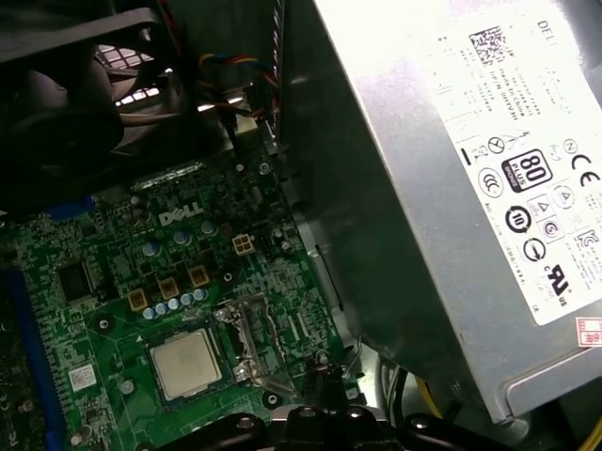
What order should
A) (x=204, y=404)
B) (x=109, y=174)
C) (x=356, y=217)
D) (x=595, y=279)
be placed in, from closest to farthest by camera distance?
(x=595, y=279) < (x=356, y=217) < (x=109, y=174) < (x=204, y=404)

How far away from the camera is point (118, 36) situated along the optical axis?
0.304 ft

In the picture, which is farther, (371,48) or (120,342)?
(120,342)

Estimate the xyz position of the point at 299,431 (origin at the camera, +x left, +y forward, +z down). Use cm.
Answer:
(0.0, 10.6, 5.7)

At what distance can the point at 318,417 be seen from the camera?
0.113 metres

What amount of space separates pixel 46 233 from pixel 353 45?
0.210 metres

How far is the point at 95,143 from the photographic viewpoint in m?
0.137

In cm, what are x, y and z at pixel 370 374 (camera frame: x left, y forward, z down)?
(-4.4, 22.9, 8.9)

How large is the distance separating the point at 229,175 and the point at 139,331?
0.107m

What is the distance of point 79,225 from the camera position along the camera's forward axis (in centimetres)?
22.1

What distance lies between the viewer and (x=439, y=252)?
0.089 metres

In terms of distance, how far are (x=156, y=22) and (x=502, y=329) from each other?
0.113 metres

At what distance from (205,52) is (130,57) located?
0.099 ft

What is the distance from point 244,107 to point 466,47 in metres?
0.137

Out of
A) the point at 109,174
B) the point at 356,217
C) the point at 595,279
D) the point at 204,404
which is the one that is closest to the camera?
the point at 595,279

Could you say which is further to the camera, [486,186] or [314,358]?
[314,358]

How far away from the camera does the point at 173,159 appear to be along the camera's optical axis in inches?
6.98

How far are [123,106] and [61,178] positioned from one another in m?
0.043

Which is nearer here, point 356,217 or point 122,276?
point 356,217

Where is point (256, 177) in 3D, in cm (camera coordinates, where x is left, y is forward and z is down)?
(2.7, 23.4, -3.4)

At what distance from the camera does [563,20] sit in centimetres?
10.1

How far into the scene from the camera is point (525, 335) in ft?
0.285

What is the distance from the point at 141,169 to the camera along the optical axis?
17.9 centimetres
